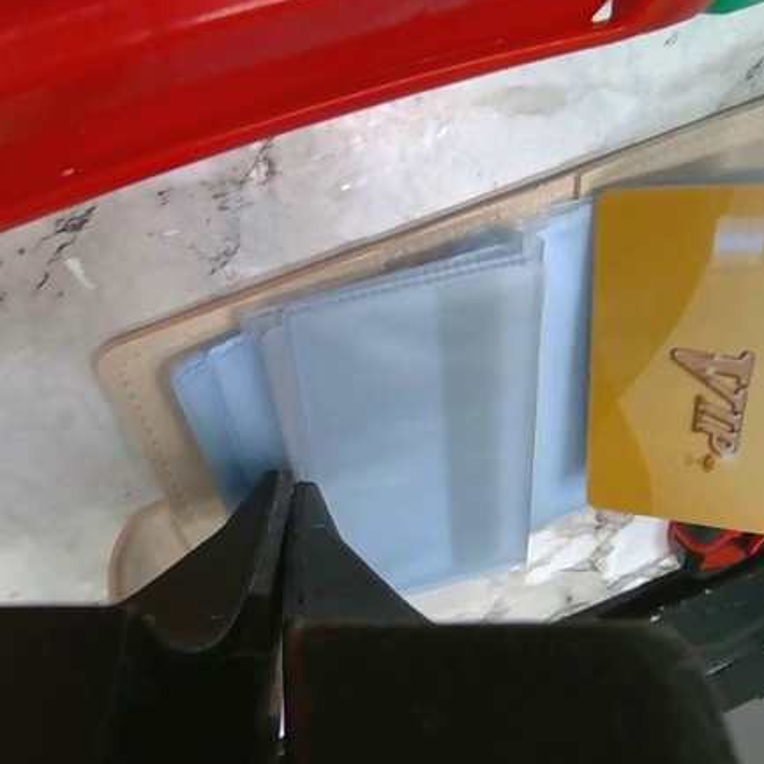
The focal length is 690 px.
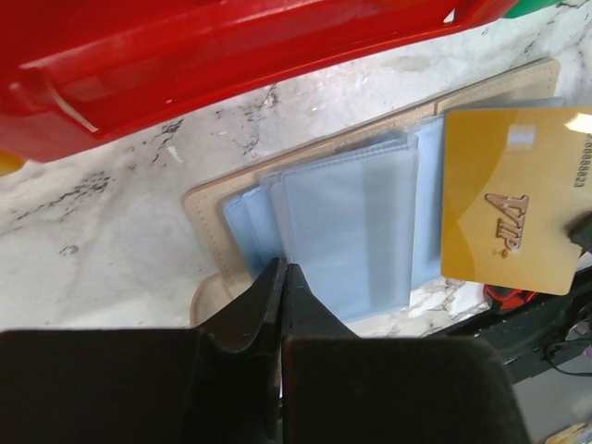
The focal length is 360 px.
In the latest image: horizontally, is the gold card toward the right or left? right
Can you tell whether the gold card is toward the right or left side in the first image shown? right
